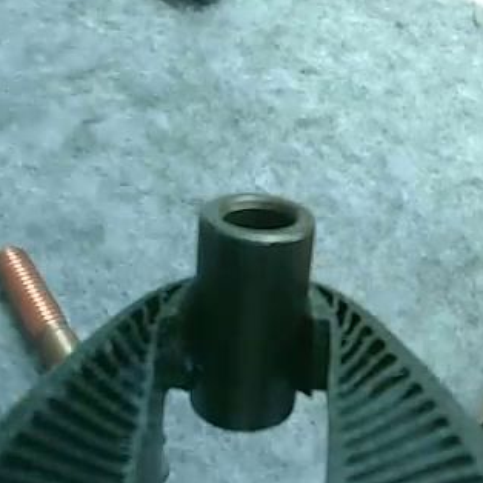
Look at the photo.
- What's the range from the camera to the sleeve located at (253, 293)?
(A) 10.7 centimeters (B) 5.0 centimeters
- A
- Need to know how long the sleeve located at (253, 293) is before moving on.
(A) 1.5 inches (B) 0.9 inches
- A
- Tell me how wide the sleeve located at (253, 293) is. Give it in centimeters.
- 2.1 centimeters.
